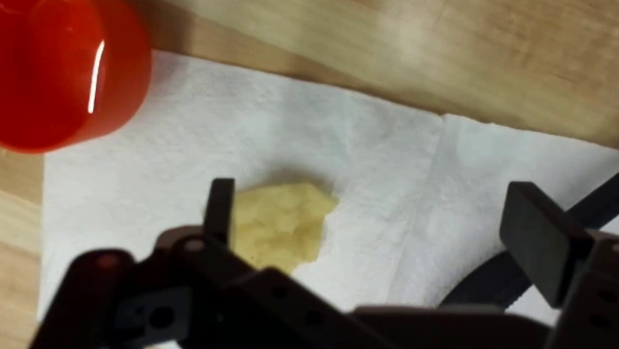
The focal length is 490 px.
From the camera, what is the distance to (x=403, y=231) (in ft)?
0.715

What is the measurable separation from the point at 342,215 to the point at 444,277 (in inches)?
2.18

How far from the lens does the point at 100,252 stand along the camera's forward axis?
10.6 cm

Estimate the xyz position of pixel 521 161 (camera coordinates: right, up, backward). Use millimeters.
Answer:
(86, 6, -205)

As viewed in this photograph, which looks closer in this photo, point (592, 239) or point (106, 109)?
point (592, 239)

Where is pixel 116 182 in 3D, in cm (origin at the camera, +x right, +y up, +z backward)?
(-8.5, -0.3, -21.1)

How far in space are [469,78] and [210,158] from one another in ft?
0.359

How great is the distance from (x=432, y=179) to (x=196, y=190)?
0.332 ft

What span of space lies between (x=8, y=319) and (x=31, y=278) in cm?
3.0

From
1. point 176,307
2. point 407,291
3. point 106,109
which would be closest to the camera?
point 176,307

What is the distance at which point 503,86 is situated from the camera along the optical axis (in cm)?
19.4

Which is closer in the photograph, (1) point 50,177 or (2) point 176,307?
(2) point 176,307

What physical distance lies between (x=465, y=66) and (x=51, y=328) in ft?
0.538

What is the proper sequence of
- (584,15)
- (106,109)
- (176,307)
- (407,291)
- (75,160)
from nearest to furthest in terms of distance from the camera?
1. (176,307)
2. (106,109)
3. (584,15)
4. (75,160)
5. (407,291)

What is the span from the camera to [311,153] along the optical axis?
0.670 feet

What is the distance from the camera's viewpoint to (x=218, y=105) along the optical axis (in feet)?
0.644

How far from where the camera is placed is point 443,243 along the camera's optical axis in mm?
220

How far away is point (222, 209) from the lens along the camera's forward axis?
0.439 ft

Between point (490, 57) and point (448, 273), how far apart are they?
0.097 m

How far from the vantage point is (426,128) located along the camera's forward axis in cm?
19.9

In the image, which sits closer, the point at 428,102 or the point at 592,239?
the point at 592,239

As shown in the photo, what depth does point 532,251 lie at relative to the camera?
0.148 m

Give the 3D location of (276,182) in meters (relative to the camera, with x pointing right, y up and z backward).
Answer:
(-0.014, -0.003, -0.210)
